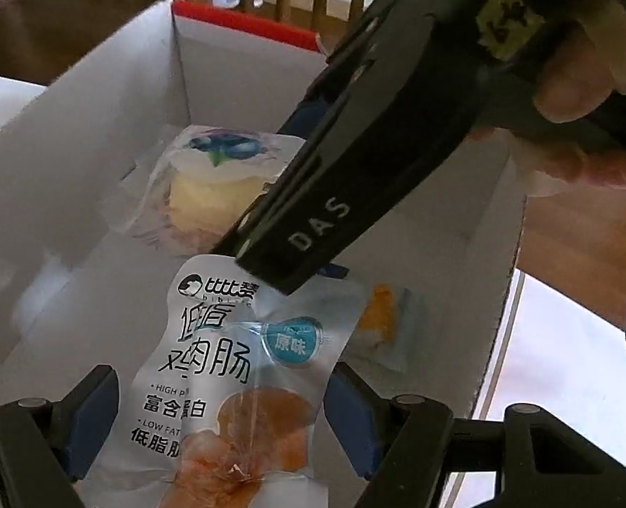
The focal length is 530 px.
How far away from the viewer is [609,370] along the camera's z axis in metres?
0.27

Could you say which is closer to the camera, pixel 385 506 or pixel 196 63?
pixel 385 506

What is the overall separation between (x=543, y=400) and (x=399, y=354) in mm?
86

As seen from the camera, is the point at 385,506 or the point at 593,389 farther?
the point at 593,389

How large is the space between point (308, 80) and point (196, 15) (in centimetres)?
7.2

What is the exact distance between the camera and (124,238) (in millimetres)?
294

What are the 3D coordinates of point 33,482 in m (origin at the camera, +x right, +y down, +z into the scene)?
(-0.040, 0.034, 0.064)

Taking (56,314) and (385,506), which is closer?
(385,506)

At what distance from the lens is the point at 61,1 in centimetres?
190.9

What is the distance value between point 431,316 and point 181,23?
0.697ft

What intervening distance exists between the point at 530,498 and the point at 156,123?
0.944 feet

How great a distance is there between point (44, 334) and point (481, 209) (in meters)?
0.25

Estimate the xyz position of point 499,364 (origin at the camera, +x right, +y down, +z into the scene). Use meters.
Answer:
(0.102, 0.059, 0.268)

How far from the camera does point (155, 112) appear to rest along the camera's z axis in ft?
0.95

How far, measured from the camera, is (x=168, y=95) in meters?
0.29

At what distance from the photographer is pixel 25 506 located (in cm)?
5.7

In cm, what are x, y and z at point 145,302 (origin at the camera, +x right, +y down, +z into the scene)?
(-9.0, 2.6, 27.2)

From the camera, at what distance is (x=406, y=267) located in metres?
0.30

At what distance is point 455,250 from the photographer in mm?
309

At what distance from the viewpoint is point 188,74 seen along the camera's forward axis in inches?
11.68

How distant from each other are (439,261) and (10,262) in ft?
0.77
